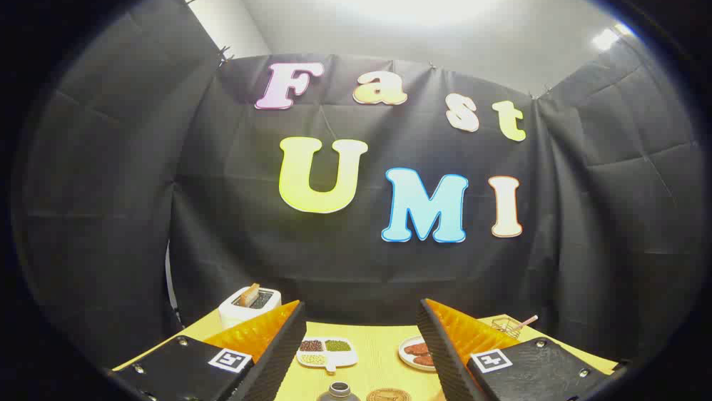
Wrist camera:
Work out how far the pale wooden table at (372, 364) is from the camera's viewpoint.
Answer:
40 centimetres, roughly.
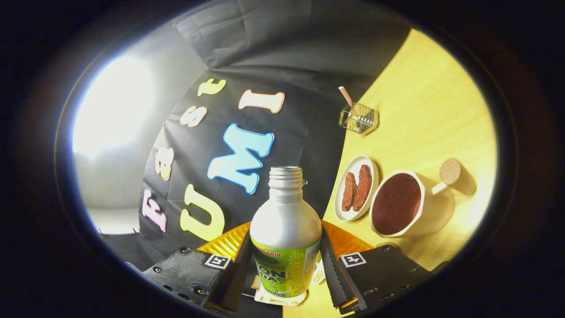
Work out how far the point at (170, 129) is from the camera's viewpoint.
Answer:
77 centimetres, roughly.
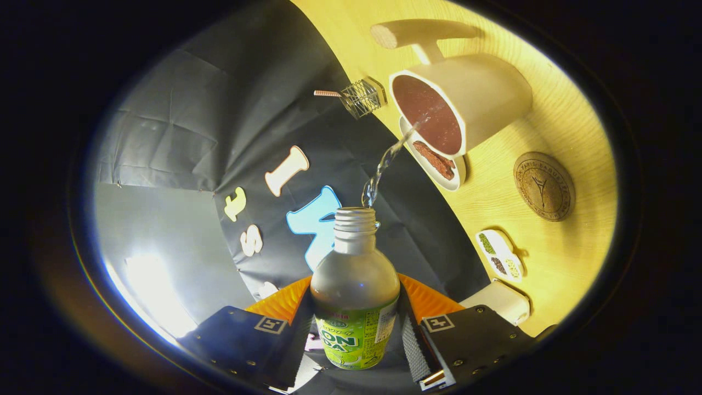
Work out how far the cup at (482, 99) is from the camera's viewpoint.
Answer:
5 centimetres, roughly.
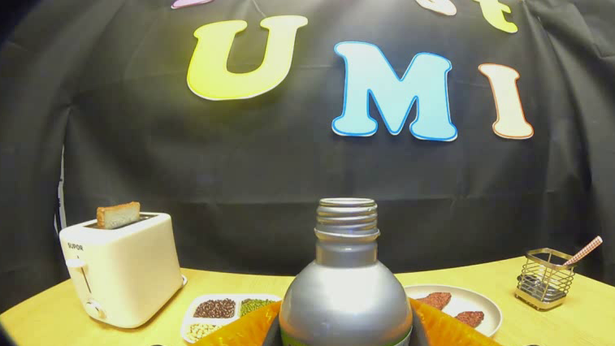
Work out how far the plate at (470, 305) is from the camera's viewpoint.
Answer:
29 centimetres, roughly.
